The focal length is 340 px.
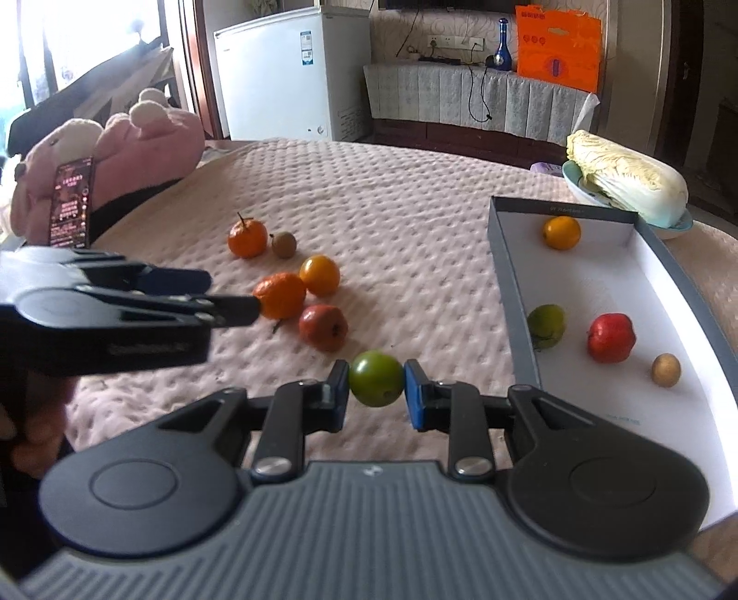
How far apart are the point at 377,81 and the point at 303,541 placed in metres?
1.965

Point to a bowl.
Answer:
(574, 177)

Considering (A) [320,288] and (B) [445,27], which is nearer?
(A) [320,288]

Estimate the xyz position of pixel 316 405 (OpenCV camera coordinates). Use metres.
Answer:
(-0.017, 0.035, 0.093)

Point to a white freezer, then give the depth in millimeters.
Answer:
[286,69], 1558 millimeters

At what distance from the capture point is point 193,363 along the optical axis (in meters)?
0.128

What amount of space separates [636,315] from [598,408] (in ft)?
0.366

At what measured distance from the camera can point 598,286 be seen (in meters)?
0.256

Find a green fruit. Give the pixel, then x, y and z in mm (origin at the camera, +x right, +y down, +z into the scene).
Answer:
(376, 378), at (0, 37, 129)

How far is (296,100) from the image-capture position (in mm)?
1669

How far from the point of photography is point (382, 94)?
5.526 ft

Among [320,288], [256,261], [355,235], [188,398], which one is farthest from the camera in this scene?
[355,235]

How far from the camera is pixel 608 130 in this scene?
149.5 cm

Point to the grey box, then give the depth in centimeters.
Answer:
(514,295), 20.8 centimeters

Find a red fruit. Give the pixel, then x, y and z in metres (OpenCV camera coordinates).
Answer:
(611, 337), at (0.152, 0.035, 0.181)

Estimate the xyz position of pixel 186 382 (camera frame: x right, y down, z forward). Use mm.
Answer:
(-132, 69, 206)

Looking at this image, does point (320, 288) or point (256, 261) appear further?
point (256, 261)

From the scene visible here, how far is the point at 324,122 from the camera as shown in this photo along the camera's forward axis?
1.702m

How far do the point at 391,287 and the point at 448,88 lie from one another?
5.276 feet

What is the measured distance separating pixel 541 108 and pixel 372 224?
1.475m

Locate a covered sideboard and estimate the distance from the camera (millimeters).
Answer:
(461, 99), 1499 millimeters

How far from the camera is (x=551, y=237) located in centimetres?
28.9

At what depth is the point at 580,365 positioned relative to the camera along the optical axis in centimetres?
19.7
